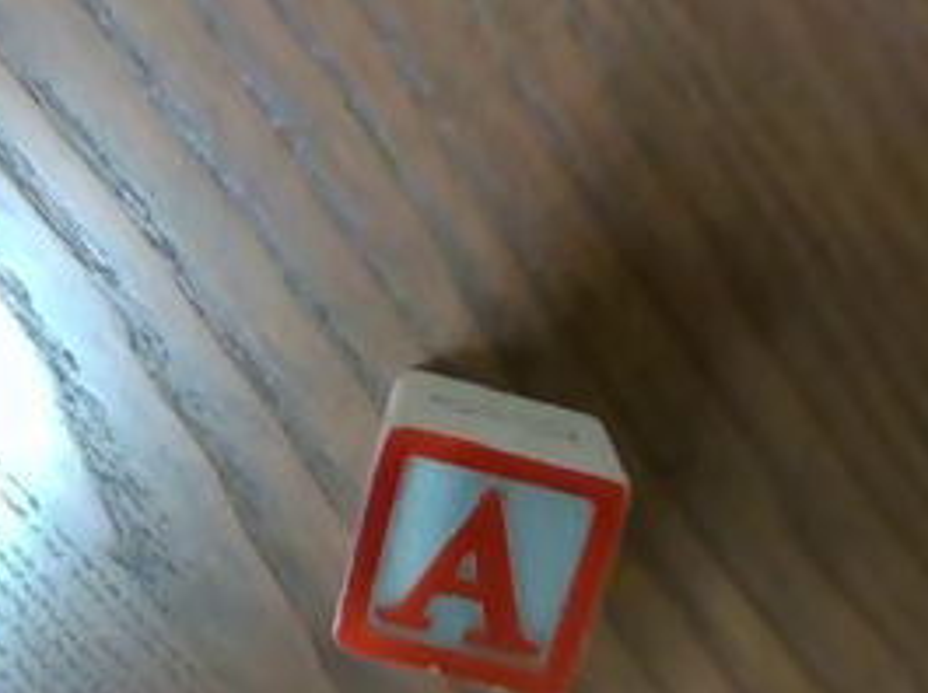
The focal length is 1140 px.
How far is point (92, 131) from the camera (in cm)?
15.0
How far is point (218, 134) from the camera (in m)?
0.150
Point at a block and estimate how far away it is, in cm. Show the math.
Position in the image: (495, 488)
Opposite edges: (366, 507), (607, 567)
Span in the image = sqrt((607 - 366)^2 + (567 - 507)^2) = 248 px
True span ≈ 2.9 cm
Depth = focal length * true span / span in the image = 1140 * 2.9 / 248 = 13.3 cm
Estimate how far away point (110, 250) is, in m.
0.155
